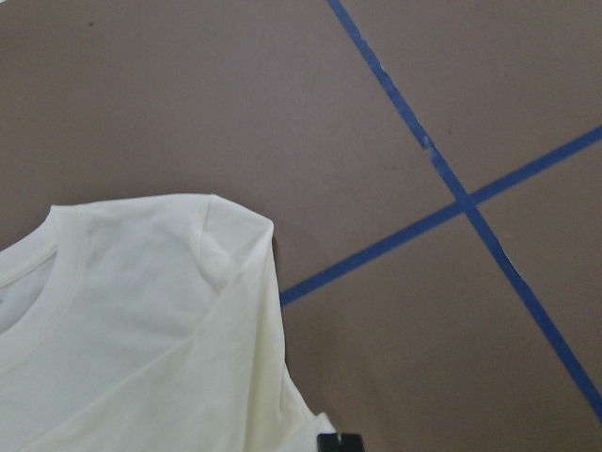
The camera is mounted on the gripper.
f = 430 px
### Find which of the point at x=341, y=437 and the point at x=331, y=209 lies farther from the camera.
Of the point at x=341, y=437 and the point at x=331, y=209, the one farther from the camera is the point at x=331, y=209.

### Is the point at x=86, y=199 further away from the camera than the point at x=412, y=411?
yep

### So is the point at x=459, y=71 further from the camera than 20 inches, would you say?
nope

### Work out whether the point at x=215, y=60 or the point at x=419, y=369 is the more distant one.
Measured from the camera, the farther of the point at x=215, y=60 and the point at x=419, y=369 is the point at x=215, y=60.

